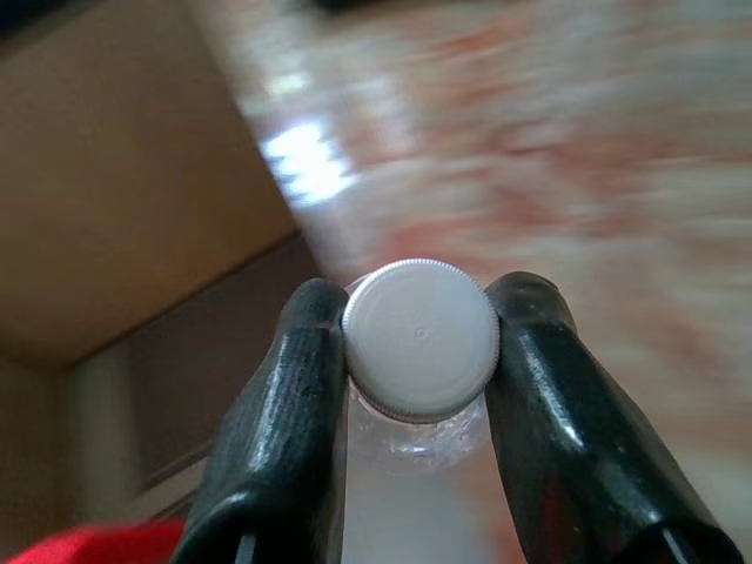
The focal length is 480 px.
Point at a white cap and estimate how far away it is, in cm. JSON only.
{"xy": [418, 320], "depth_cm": 8.5}
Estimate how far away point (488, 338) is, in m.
0.082
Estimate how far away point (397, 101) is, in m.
0.397
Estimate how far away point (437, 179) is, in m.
0.339
